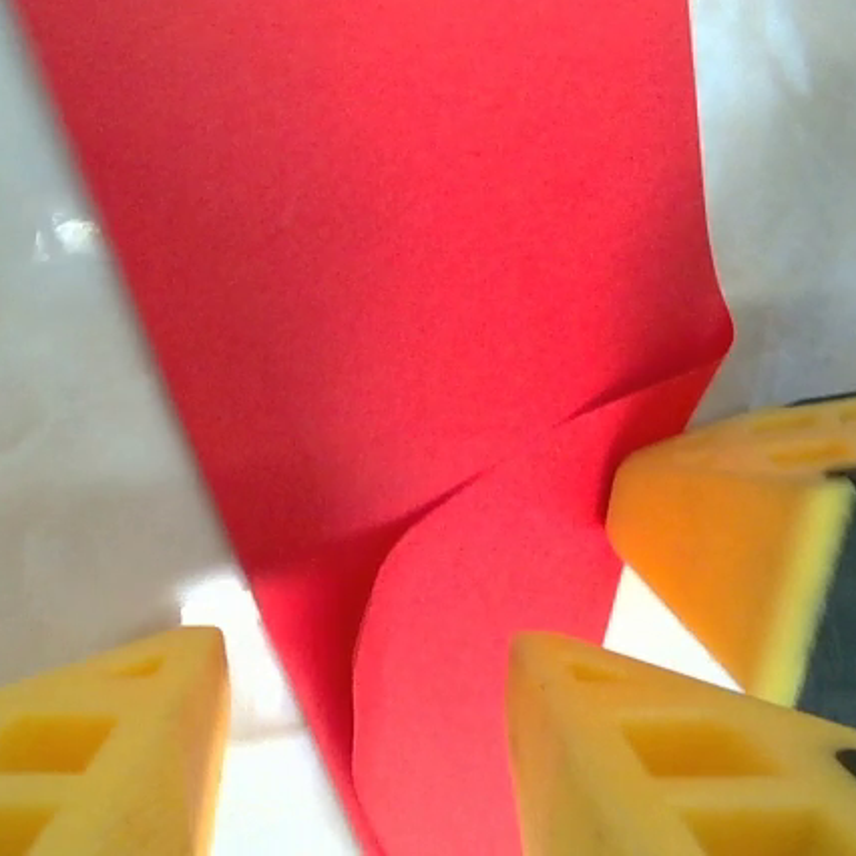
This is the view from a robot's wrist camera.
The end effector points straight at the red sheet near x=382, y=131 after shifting 0.1 inches right and 2.2 inches up.
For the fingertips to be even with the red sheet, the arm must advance 1.3 inches.
